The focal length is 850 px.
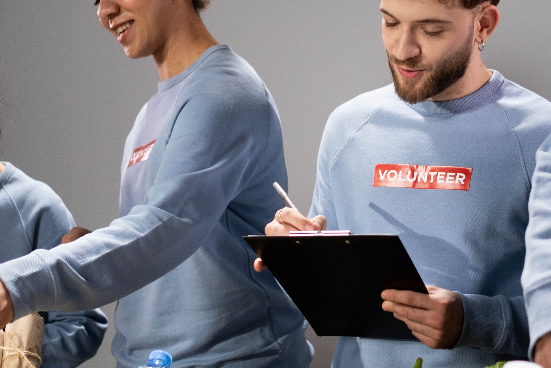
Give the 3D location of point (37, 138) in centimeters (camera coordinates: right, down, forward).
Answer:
(-76, -15, 287)

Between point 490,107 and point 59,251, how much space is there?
83 cm

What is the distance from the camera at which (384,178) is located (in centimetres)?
165

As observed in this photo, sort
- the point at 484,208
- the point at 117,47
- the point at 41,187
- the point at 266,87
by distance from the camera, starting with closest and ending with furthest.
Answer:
the point at 484,208 < the point at 266,87 < the point at 41,187 < the point at 117,47

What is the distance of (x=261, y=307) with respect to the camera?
180cm

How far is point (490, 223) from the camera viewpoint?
5.04 ft

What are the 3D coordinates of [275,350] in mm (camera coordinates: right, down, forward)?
(3, 345, 1809)

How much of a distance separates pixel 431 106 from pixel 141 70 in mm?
1302

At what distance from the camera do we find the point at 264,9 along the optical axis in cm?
249

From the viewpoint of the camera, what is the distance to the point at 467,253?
1546 millimetres

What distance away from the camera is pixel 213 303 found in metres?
1.78

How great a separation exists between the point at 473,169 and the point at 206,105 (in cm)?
54

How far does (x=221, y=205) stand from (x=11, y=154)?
4.77 feet

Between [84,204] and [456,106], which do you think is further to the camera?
[84,204]

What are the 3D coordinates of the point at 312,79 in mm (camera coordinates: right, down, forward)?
(106, -299, 2426)

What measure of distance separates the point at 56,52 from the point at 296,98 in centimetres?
87

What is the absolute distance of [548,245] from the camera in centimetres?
107

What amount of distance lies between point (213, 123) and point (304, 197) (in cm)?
79

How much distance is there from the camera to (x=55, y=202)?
2.23 m

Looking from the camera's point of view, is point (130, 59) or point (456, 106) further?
point (130, 59)

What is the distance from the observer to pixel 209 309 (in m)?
1.78

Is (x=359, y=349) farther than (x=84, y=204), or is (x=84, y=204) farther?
(x=84, y=204)

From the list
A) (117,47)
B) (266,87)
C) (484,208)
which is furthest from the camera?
(117,47)
